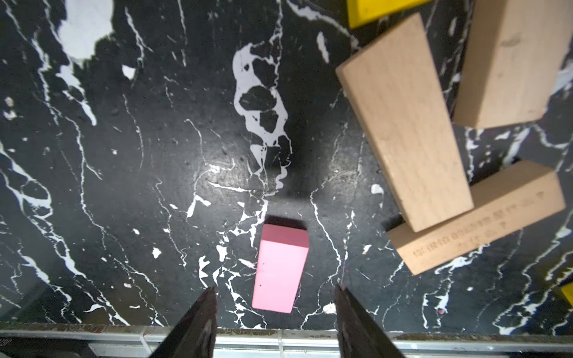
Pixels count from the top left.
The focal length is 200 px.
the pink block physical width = 2.8 centimetres
